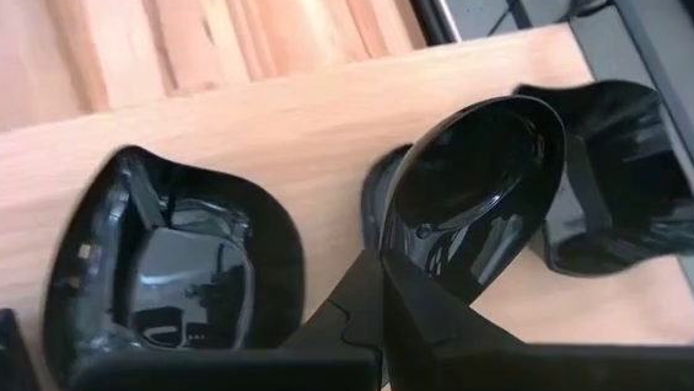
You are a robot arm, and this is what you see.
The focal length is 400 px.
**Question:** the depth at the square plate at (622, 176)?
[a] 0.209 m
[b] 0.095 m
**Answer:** [a] 0.209 m

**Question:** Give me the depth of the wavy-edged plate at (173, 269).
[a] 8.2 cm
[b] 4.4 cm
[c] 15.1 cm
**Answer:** [c] 15.1 cm

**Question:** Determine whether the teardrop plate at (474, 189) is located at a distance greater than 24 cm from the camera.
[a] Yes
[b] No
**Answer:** [b] No

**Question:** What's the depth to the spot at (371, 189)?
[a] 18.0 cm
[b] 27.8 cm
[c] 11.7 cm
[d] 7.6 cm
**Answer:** [a] 18.0 cm

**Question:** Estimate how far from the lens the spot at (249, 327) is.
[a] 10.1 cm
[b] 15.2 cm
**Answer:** [b] 15.2 cm

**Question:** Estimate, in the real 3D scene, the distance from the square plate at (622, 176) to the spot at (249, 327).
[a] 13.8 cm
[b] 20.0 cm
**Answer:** [b] 20.0 cm

